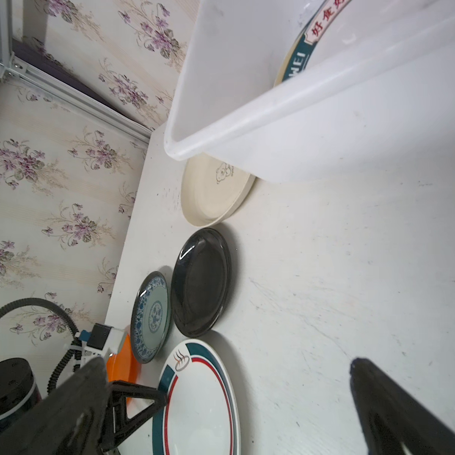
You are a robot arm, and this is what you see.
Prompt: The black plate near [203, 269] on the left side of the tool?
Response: yep

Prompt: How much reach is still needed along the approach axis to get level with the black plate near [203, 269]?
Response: 0.27 metres

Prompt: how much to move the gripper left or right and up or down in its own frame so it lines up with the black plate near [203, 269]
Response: left by 0.03 metres, down by 0.15 metres

